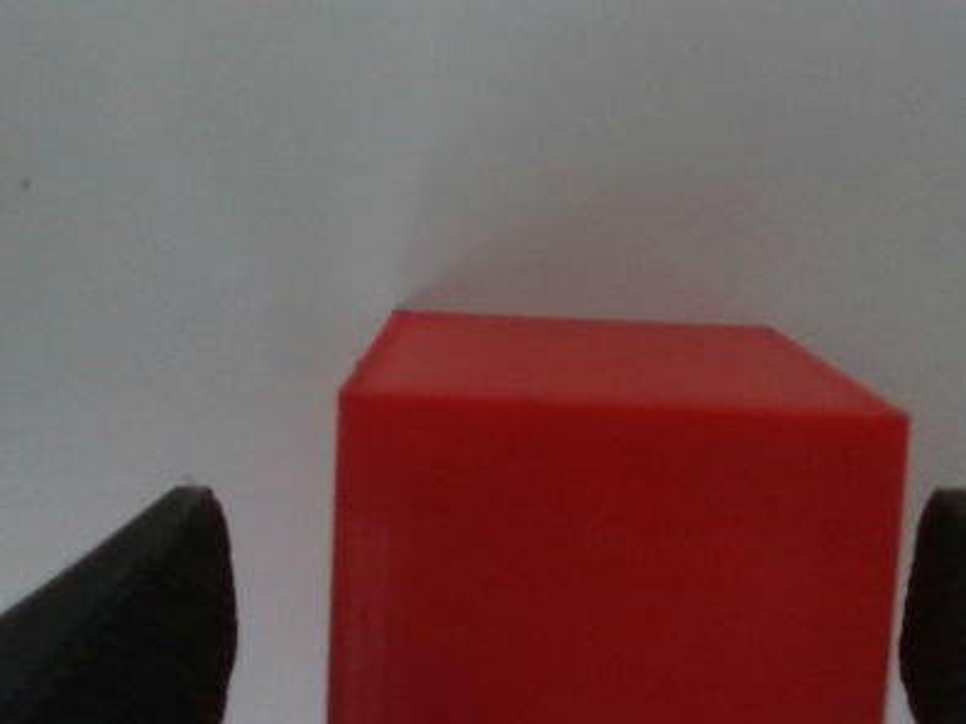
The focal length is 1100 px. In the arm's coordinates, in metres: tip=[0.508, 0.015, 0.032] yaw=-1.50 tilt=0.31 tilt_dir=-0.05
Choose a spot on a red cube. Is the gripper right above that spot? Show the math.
Red cube: pixel (612, 517)
Where the gripper would land: (560, 587)
Error right in the picture ≈ 0.002 m
Error up in the picture ≈ 0.015 m
Picture right, in the arm's axes = (cos(yaw), sin(yaw)) = (cos(-1.50), sin(-1.50)) = (0.071, -0.997)
Picture up, in the arm's axes = (-sin(yaw), cos(yaw)) = (0.997, 0.071)
Move = error right × picture right + error up × picture up = 0.002 × (0.071, -0.997) + 0.015 × (0.997, 0.071) = (0.015, -0.001) m
New position = tip + move = (0.508, 0.015) + (0.015, -0.001) = (0.523, 0.014) m
Length of the move = √(0.015² + (-0.001)²) = 0.015 m
Lined up (within 0.02 m)? 0.015 < 0.02, so yes
